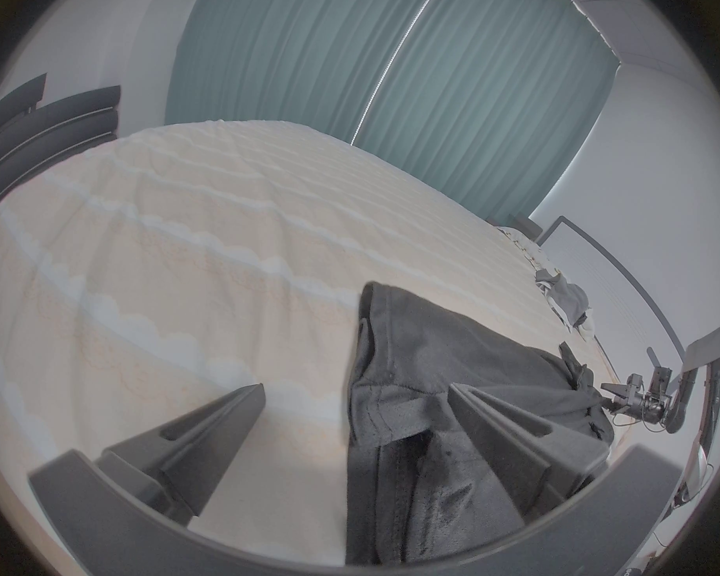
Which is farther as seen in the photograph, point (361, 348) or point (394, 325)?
point (394, 325)

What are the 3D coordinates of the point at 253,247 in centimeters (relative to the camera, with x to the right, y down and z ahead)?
(-7.9, -3.1, 14.0)

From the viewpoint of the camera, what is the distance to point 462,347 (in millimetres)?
168

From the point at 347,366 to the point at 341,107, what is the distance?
1.587 metres

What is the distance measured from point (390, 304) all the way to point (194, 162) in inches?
12.37

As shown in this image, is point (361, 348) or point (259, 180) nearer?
point (361, 348)

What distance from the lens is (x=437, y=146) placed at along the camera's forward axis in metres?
1.212

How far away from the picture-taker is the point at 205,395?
2.68 inches

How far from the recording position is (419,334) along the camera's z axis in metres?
0.152

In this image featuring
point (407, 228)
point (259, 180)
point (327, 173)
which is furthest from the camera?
point (327, 173)

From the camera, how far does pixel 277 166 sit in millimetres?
291

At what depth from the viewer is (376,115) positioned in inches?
43.80

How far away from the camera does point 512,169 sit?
1208 millimetres

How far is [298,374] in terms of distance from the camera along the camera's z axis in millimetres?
96

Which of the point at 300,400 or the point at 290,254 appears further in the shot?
the point at 290,254

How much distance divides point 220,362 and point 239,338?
16 mm

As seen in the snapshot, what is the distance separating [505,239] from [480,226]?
37.3cm

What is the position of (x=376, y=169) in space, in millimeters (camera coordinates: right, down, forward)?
(60, -414, 652)

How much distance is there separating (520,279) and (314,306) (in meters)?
0.670

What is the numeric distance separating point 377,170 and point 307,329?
2.194 feet

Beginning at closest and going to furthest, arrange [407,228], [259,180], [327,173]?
[259,180] → [407,228] → [327,173]

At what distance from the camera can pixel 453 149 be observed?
3.974 feet

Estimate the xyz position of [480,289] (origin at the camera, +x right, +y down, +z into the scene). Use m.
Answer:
(0.193, 0.002, 0.299)
